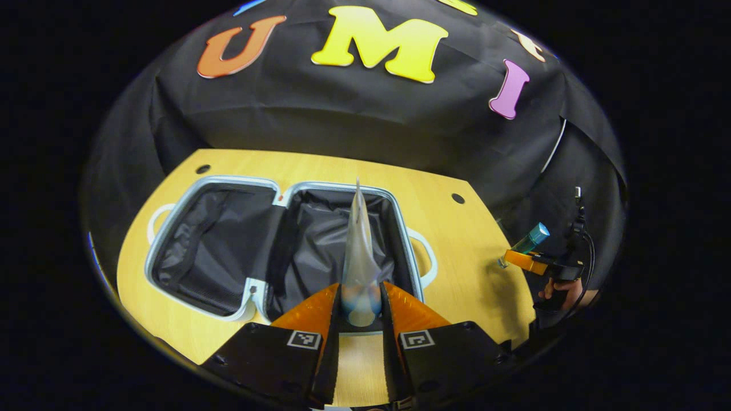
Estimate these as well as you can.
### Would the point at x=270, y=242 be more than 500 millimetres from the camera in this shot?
no

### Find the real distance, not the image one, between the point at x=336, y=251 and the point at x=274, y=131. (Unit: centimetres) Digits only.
44.3

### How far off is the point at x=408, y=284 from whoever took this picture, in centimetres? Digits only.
24.3

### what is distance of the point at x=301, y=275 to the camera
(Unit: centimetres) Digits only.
25.8

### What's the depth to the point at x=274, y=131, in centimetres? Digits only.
45.7

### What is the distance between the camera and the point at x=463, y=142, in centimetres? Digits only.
52.6

